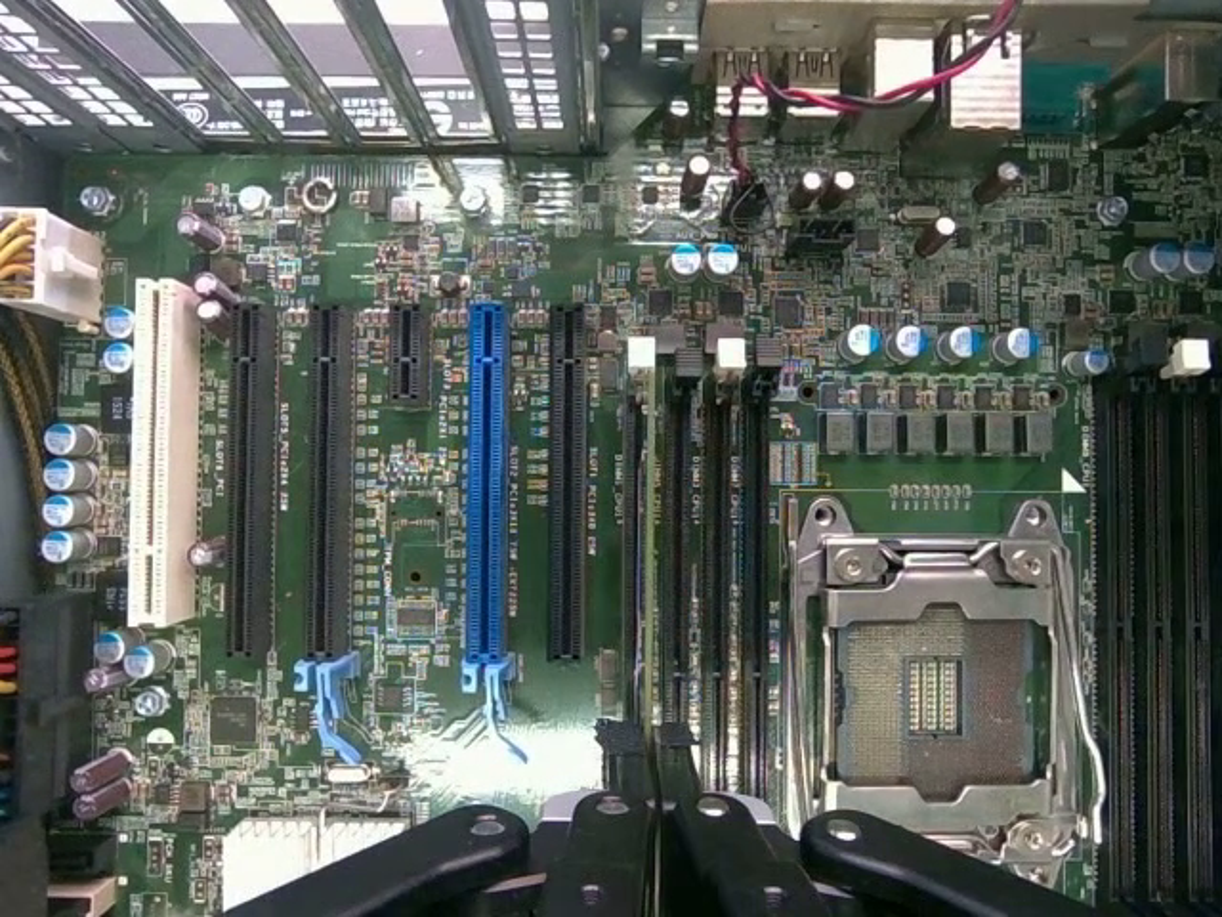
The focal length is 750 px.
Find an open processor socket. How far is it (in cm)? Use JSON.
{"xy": [934, 677], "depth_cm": 19.7}
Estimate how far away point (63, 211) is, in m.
0.202
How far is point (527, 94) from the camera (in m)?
0.173
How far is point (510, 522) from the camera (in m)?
0.200
